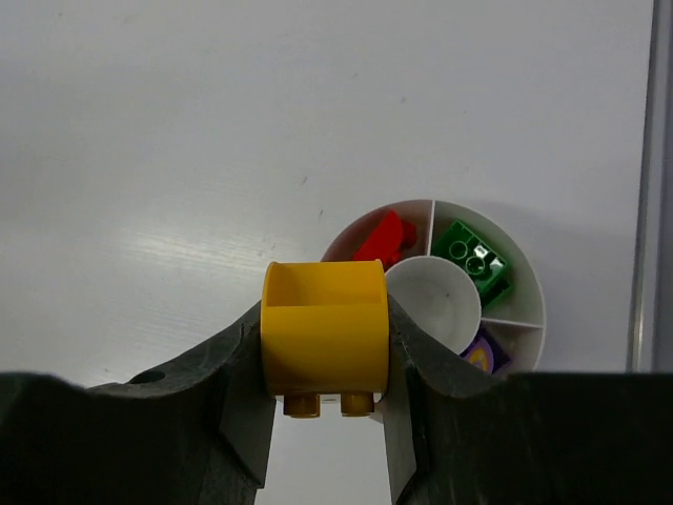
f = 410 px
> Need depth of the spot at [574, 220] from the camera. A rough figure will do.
The spot at [574, 220] sits about 0.35 m away.
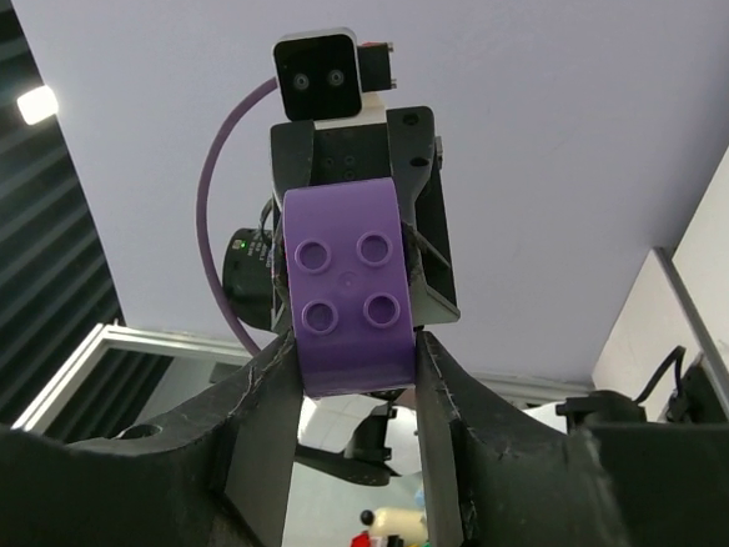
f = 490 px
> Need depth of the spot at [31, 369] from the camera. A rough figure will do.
The spot at [31, 369] sits about 2.95 m away.
